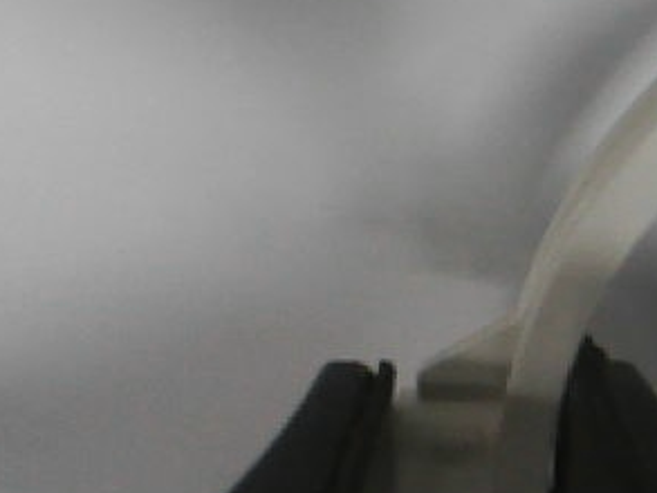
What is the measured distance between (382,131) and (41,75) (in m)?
0.042

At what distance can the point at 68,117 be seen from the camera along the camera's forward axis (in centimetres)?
14.0

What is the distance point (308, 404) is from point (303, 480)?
1.8cm

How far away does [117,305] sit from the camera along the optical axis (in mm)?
148

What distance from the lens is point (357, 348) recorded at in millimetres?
153

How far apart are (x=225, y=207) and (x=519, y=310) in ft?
0.136

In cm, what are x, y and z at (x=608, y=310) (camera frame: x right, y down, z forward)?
(4.0, 0.9, 15.3)

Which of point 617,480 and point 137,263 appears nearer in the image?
point 617,480

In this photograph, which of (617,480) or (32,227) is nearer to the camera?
(617,480)

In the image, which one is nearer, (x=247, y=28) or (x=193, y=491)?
(x=247, y=28)

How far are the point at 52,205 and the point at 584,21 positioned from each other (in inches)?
2.82

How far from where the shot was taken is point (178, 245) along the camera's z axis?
146 mm

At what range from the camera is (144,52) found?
0.138 meters

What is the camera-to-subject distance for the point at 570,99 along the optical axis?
0.470 ft

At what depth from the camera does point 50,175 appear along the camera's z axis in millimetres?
142

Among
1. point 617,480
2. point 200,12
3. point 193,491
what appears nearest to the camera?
point 617,480

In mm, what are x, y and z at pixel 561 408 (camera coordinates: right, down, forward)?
(25, 18, 119)

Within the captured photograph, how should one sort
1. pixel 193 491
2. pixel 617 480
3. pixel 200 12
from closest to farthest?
pixel 617 480 → pixel 200 12 → pixel 193 491

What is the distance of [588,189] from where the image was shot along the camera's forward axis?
11.7 cm

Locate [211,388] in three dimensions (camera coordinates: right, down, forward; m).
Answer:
(-0.015, 0.019, 0.153)

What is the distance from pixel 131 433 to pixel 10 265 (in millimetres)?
28

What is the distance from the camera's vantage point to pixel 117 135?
0.462 feet

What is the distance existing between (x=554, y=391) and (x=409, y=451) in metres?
0.019
